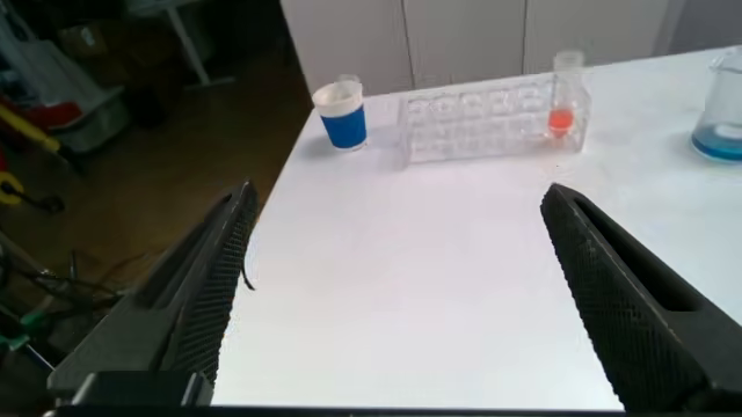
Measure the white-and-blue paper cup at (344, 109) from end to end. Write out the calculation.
Real span ≈ 10.7 cm
Edge pixels: (333, 83), (361, 146)
Span in the image = √((361 - 333)² + (146 - 83)²) = 69 px
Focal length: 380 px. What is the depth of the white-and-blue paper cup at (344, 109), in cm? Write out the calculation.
Distance from the camera = focal length × real span / span in the image = 380 × 10.7 / 69 = 58.9 cm
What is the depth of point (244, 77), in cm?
321.5
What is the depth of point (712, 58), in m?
0.58
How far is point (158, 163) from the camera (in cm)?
242.1
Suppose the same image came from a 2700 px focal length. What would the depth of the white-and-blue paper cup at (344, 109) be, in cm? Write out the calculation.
Distance from the camera = focal length × real span / span in the image = 2700 × 10.7 / 69 = 418.7 cm
